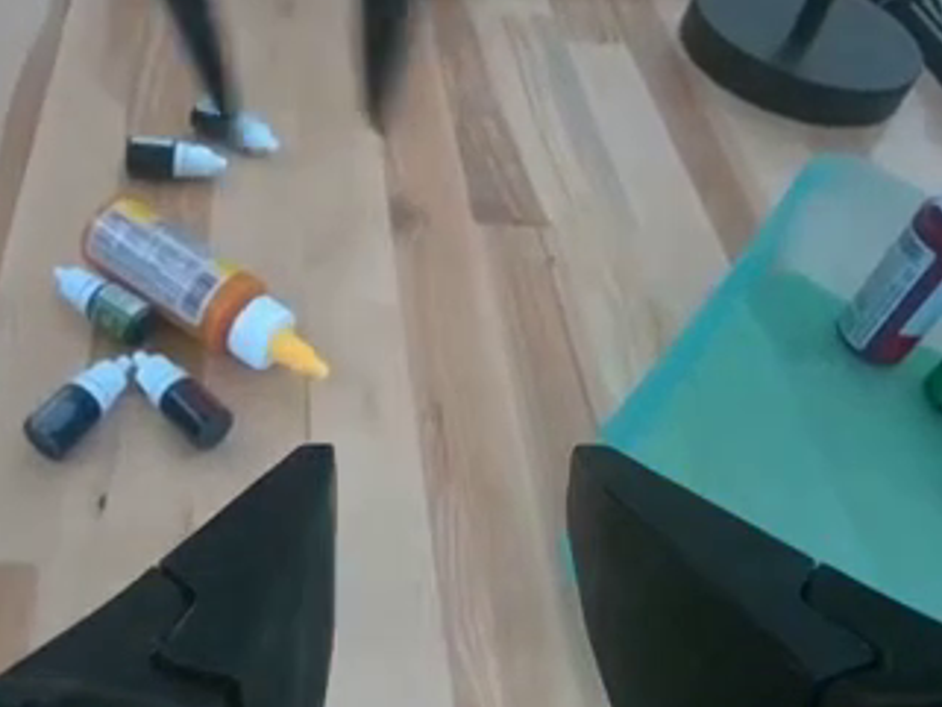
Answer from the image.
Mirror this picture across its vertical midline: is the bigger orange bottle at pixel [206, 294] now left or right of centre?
Right

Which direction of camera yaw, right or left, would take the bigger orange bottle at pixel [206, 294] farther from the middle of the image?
Right

